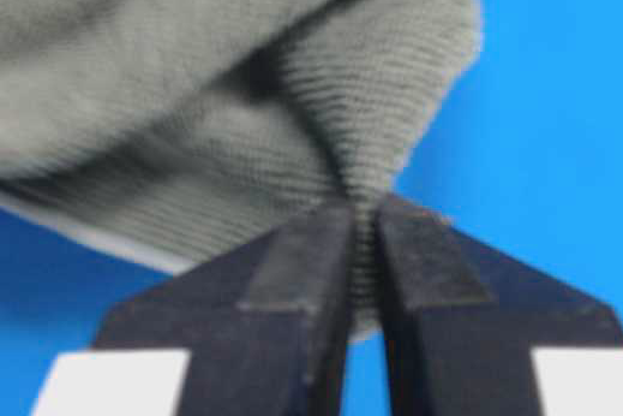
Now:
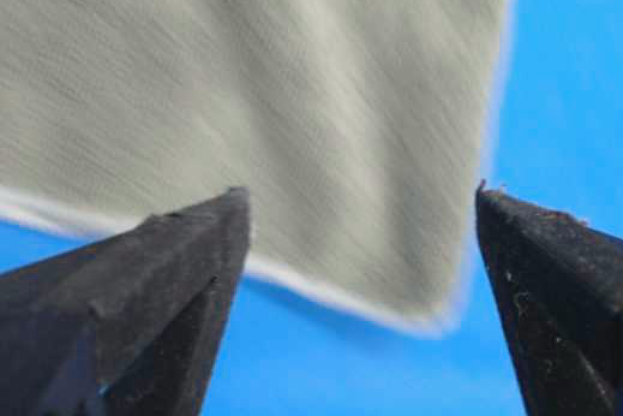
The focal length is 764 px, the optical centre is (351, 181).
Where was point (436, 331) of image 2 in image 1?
out of view
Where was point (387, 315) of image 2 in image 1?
out of view
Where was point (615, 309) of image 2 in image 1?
on the gripper
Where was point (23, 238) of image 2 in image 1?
out of view
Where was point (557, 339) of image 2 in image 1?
on the gripper
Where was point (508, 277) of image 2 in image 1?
on the gripper
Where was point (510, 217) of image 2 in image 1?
on the gripper
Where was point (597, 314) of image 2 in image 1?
on the gripper
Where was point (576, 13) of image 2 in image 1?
out of view
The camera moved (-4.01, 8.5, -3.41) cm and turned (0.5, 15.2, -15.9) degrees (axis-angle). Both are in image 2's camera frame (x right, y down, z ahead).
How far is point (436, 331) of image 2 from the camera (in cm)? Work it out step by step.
In image 1: out of view, so can't triangulate
Depth ≈ 26.9 cm
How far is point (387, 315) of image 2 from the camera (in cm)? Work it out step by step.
In image 1: out of view, so can't triangulate
Depth ≈ 25.9 cm
